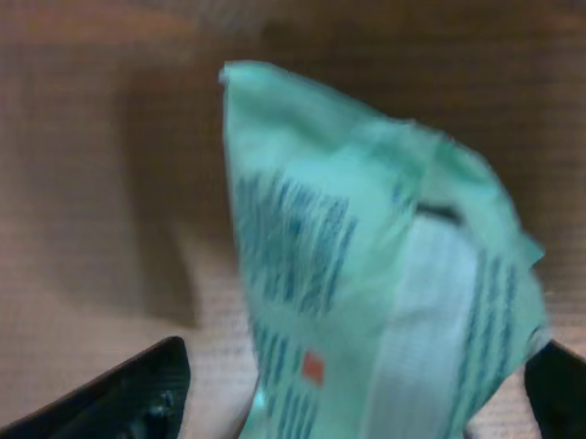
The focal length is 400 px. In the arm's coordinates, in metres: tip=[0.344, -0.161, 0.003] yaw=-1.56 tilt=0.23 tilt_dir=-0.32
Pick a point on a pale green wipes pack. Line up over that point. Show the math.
Pale green wipes pack: at (390, 255)
Going straight down, the gripper lands at: (346, 335)
Error right in the image ≈ 0.004 m
Error up in the image ≈ 0.036 m
Image right, in the arm's axes = (cos(yaw), sin(yaw)) = (cos(-1.56), sin(-1.56)) = (0.011, -1.000)
Image up, in the arm's axes = (-sin(yaw), cos(yaw)) = (1.000, 0.011)
Move = error right × image right + error up × image up = 0.004 × (0.011, -1.000) + 0.036 × (1.000, 0.011) = (0.036, -0.004) m
Goal = tip + move = (0.344, -0.161) + (0.036, -0.004) = (0.380, -0.165) m
Distance to move = √(0.036² + (-0.004)²) = 0.036 m
Lined up before moving (within 0.02 m)? 0.036 ≥ 0.02, so no
